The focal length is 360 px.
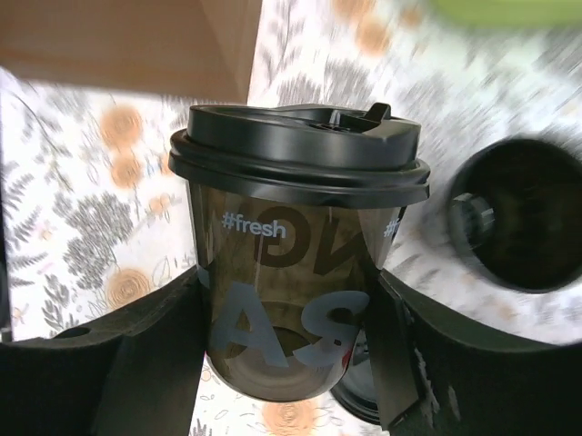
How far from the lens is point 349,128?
13.1 centimetres

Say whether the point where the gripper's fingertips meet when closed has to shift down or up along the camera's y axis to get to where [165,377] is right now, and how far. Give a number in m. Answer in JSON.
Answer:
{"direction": "down", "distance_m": 0.020}

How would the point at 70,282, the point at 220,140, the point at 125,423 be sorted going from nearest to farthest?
the point at 125,423 → the point at 220,140 → the point at 70,282

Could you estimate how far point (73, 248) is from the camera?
1.031ft

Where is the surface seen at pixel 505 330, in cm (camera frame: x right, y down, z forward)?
(17.8, 9.0, 29.4)

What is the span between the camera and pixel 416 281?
0.983ft

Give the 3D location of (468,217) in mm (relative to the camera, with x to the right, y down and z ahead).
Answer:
(143, -4, 287)

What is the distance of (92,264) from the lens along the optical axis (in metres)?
0.312

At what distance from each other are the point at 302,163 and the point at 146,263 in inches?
10.35

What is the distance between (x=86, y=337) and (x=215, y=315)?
0.052m

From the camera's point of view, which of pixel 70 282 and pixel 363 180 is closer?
pixel 363 180

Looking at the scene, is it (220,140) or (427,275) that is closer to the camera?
(220,140)

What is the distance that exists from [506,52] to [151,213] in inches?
13.47

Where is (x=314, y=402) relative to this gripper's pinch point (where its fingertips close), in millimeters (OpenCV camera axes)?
(20, 132, 147)

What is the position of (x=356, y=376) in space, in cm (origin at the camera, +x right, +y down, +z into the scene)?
(4.8, 11.5, 26.5)

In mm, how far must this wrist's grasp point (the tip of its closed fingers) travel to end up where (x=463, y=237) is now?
110

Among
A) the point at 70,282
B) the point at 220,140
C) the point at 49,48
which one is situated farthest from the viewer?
the point at 70,282

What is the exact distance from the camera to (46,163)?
0.321 meters

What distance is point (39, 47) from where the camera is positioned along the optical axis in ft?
0.838

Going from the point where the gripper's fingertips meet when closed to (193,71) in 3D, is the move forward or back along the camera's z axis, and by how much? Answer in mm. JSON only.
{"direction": "forward", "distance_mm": 108}

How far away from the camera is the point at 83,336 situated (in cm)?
7.1

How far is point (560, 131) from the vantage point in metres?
0.303

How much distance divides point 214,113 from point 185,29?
14.6 centimetres

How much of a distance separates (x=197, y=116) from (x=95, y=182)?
267 millimetres

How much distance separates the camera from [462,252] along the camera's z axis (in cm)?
20.0

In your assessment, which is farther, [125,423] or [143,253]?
[143,253]

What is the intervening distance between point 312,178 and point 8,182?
1.159ft
